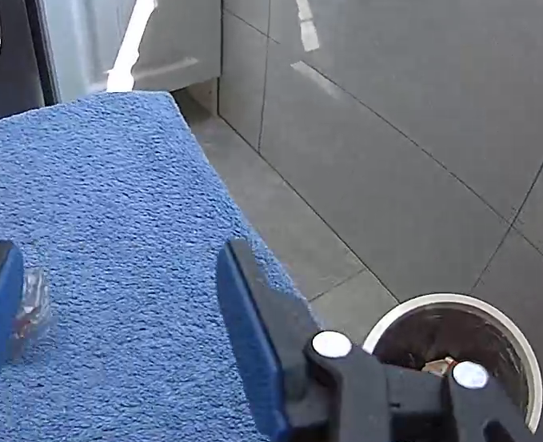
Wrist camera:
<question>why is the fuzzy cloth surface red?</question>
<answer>It's blue, not red.</answer>
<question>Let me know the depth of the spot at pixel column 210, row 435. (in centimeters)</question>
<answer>Approximately 26.2cm.</answer>
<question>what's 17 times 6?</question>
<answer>It's 102.</answer>
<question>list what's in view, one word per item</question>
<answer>Cloth, gripper, bin, wall, floor</answer>
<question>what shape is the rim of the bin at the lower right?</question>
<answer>Round, like a circle.</answer>
